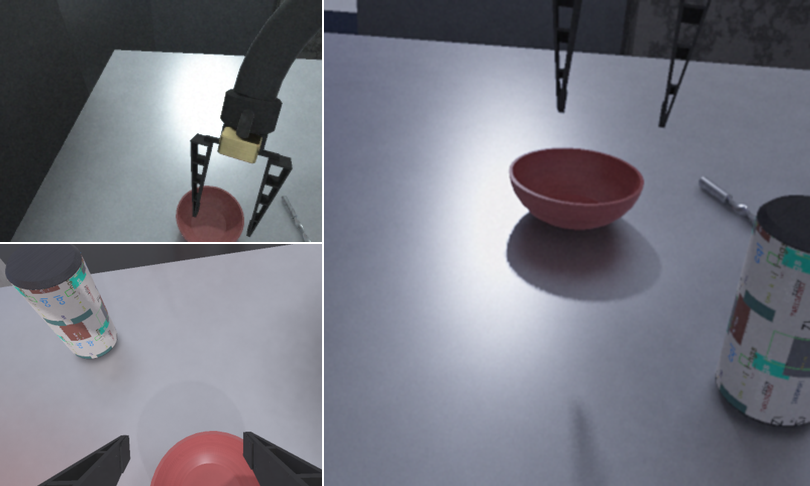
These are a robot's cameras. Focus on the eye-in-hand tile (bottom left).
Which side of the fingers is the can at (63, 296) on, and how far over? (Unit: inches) 4.3in to the left.
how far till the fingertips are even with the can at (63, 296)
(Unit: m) Approximately 0.070m.
